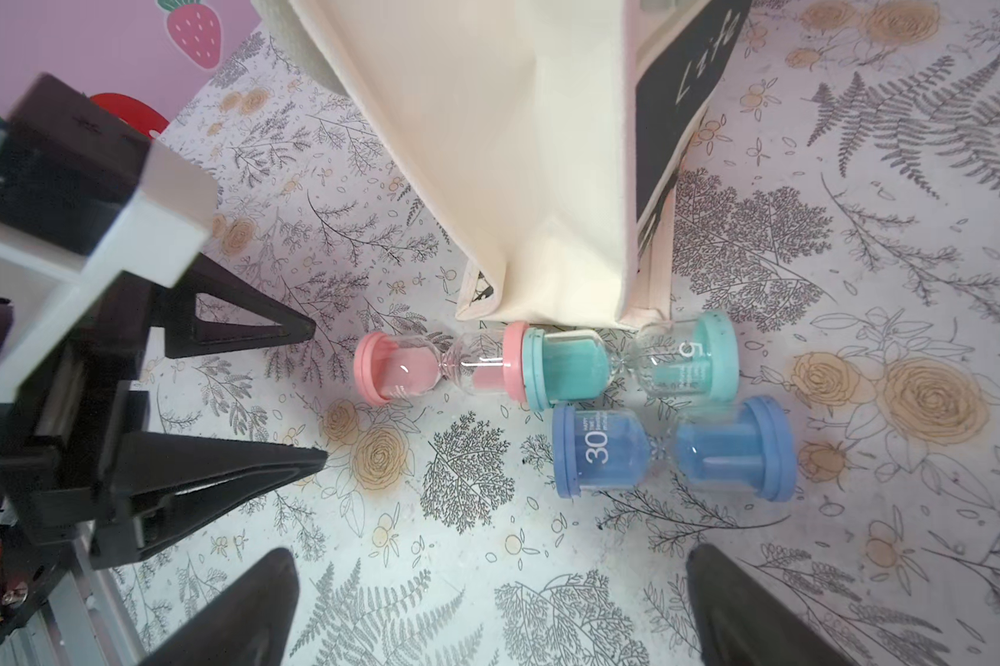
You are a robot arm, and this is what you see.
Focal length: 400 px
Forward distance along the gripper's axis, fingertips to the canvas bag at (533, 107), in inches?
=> 4.4 inches in the pointing direction.
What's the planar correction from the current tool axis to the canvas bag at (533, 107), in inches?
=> The gripper should go 0.6 inches to the right and 3.8 inches up.
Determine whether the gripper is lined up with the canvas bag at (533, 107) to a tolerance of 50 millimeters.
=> no
